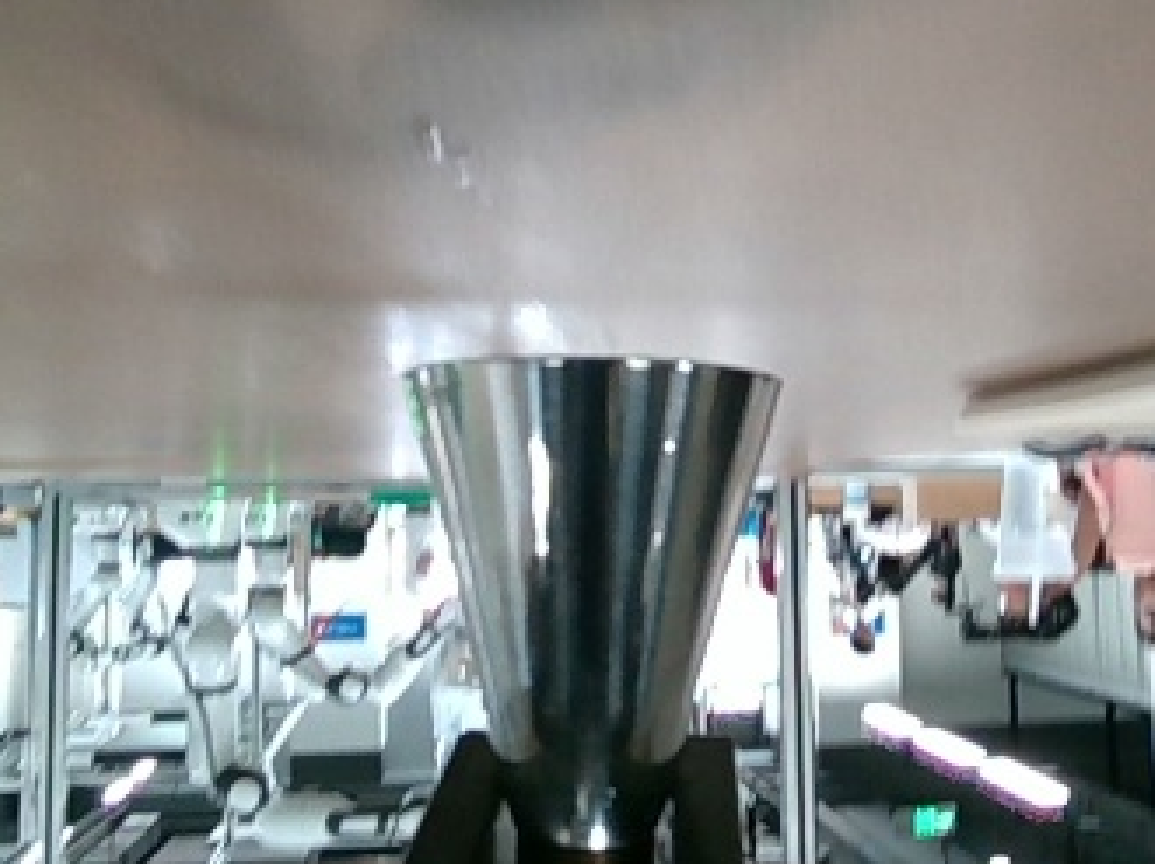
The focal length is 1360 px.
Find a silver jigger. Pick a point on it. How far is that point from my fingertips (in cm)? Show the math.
Where the fingertips would meet: at (591, 863), depth ≈ 16.4 cm
Silver jigger: at (589, 477), depth ≈ 12.9 cm
Ahead = object depth - fingertip depth = 12.9 - 16.4 = -3.5 cm
Right of the fingertips ≈ 0.2 cm
Down from the fingertips ≈ -5.0 cm
Distance = sqrt(ahead^2 + right^2 + down^2) = sqrt((-3.5)^2 + 0.2^2 + (-5.0)^2) = 6.1 cm
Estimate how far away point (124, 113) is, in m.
0.178
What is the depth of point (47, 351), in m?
0.432
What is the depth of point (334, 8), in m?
0.143
